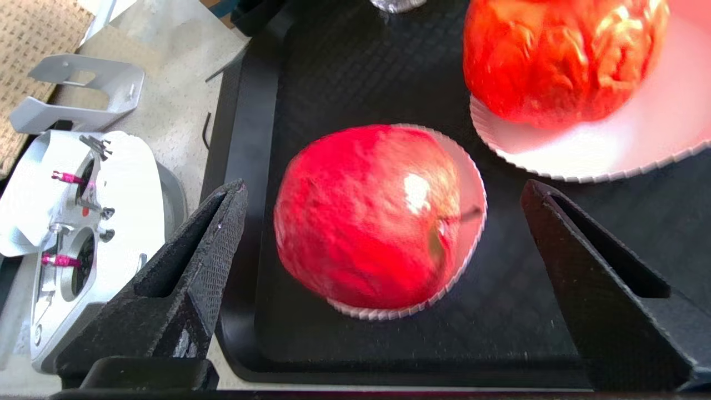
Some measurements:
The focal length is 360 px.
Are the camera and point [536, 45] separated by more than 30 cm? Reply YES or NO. NO
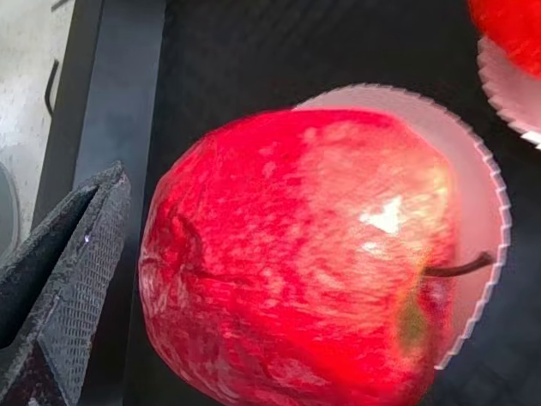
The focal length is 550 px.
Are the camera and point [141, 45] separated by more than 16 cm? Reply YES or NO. YES
